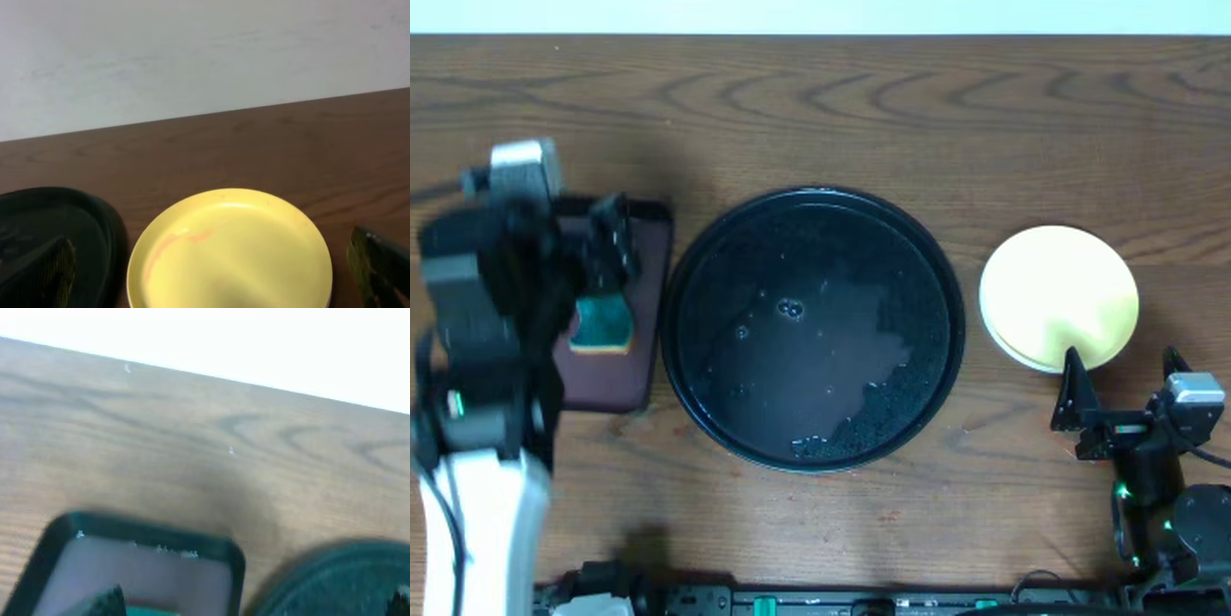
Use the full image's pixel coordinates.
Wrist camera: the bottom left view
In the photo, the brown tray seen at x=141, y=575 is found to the left of the gripper.
